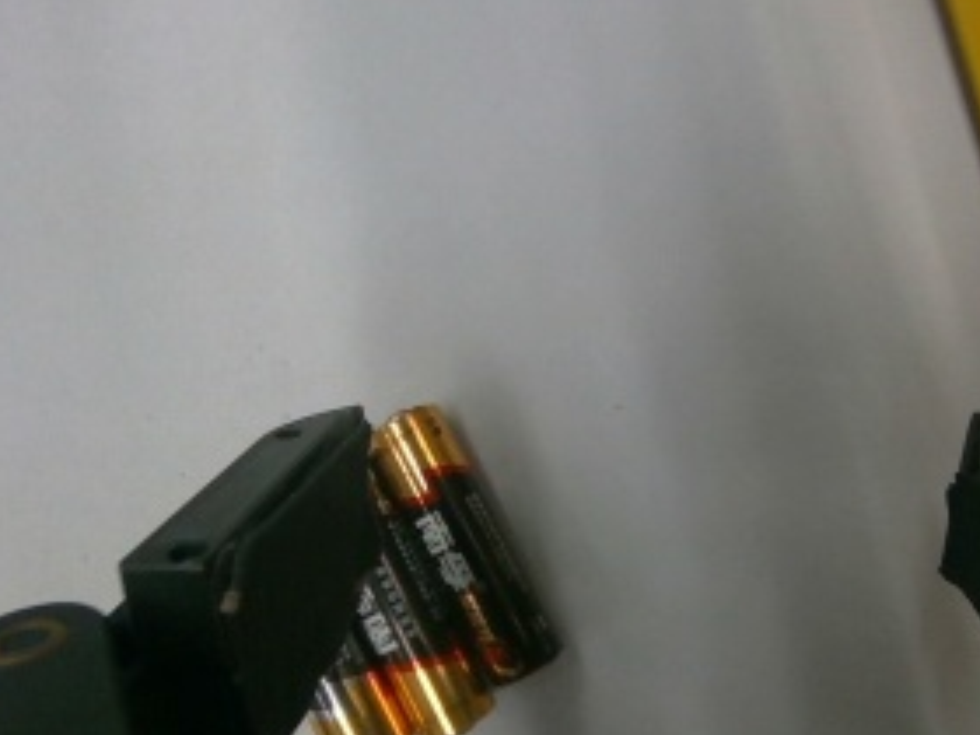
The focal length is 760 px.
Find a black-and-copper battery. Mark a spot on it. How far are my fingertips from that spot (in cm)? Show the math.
Where the fingertips would meet: at (643, 456), depth ~ 11.2 cm
Black-and-copper battery: at (421, 460), depth ~ 13.0 cm
Forward = object depth - fingertip depth = 13.0 - 11.2 = 1.8 cm
Right of the fingertips ~ -3.6 cm
Down from the fingertips ~ 0.2 cm
Distance = sqrt(forward**2 + right**2 + down**2) = sqrt(1.8**2 + (-3.6)**2 + 0.2**2) = 4.0 cm
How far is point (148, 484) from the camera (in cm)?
13.6
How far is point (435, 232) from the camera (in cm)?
14.8
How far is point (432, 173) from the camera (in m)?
0.150
